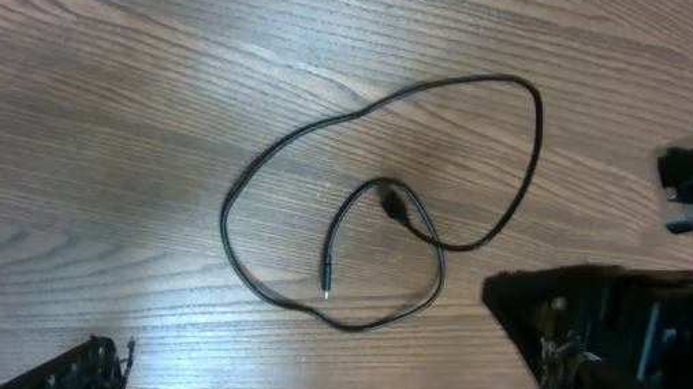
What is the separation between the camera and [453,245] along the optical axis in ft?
1.343

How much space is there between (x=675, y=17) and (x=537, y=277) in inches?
13.85

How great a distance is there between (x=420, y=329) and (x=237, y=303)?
17.8 cm

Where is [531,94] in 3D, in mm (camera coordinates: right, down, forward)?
(161, -87, 392)

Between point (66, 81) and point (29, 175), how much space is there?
2.71 inches

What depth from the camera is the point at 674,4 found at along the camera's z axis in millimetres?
412

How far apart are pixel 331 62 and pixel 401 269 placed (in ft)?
0.621

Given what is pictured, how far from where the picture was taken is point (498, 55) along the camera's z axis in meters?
0.372

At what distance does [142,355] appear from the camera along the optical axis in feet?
1.149

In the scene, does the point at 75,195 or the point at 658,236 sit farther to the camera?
the point at 658,236

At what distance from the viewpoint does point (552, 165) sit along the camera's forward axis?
16.50 inches

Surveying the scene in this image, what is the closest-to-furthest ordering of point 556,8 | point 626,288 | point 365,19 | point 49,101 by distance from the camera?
point 626,288 → point 49,101 → point 365,19 → point 556,8

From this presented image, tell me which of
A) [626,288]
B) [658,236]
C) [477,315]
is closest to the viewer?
[626,288]

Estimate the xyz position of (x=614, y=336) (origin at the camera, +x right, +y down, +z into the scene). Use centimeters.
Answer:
(10.6, 5.6, 17.4)

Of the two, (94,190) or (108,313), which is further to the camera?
(108,313)

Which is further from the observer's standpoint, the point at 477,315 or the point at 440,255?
the point at 477,315

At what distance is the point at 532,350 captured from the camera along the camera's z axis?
0.706 ft

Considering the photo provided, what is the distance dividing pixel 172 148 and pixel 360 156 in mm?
142

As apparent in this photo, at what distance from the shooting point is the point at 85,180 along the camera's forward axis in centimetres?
30.5

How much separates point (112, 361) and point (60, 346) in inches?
11.86

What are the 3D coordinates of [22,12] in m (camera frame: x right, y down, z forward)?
(-0.199, -0.111, 0.270)

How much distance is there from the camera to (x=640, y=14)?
1.323 feet

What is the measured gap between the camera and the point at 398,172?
37.4 cm
